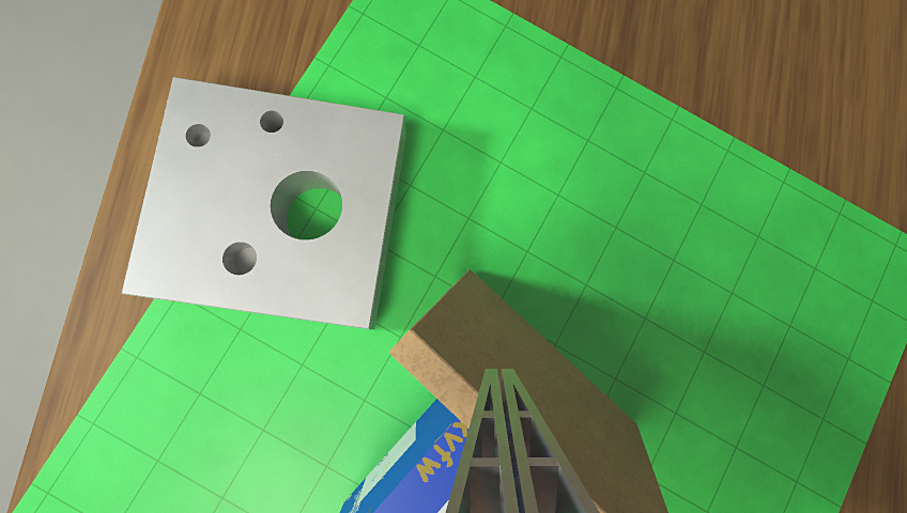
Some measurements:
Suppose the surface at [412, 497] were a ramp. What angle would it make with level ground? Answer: About 0°.
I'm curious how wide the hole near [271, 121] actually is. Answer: About 0.4in.
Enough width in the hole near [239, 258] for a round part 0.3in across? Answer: Yes.
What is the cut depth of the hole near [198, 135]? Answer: About 0.5in.
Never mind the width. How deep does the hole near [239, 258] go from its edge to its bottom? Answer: About 0.6in.
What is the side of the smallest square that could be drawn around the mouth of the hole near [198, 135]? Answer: About 0.5in.
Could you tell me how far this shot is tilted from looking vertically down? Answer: About 9°.
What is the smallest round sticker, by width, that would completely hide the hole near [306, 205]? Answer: About 1.3in.
